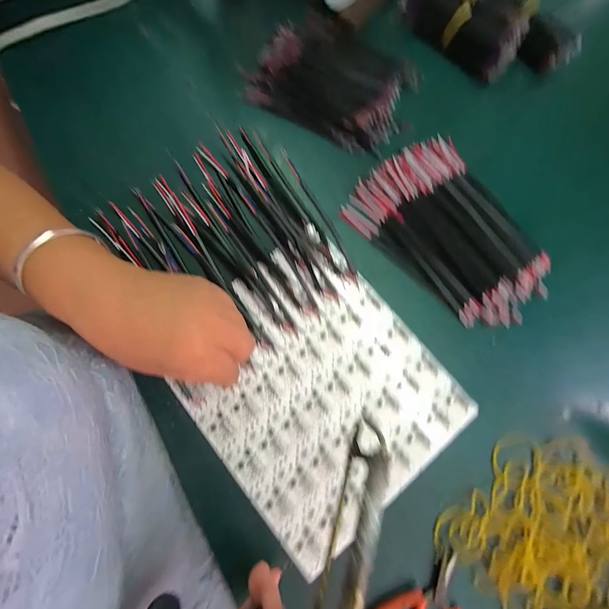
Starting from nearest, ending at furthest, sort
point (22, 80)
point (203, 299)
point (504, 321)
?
point (203, 299) → point (504, 321) → point (22, 80)

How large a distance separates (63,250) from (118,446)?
6.03 inches

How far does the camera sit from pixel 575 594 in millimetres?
242

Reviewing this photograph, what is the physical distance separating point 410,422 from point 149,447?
0.764 feet

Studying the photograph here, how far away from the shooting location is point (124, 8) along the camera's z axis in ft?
1.205

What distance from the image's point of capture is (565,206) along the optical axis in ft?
1.370

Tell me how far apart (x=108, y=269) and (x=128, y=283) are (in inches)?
0.62

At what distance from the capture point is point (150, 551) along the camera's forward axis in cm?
23.7

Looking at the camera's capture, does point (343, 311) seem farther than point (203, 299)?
Yes

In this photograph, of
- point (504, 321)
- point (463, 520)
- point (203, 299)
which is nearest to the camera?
point (203, 299)

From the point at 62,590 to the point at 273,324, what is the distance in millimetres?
205

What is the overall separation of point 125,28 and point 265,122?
210 millimetres

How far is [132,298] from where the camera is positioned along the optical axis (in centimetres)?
21.4

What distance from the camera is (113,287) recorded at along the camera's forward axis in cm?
21.1

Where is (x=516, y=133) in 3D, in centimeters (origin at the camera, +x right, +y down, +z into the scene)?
(27.8, -22.5, 39.0)

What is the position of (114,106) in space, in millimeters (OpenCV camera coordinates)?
(-245, -255, 383)

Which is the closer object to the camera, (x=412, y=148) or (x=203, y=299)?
(x=203, y=299)

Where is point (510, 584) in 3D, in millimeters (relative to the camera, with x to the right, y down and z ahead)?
(167, 227, 241)

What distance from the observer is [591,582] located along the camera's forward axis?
24.4 centimetres

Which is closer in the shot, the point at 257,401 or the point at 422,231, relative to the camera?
the point at 257,401

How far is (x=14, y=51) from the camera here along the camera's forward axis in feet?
1.144

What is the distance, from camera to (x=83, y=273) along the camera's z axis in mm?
204

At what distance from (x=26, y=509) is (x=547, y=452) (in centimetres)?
37.5
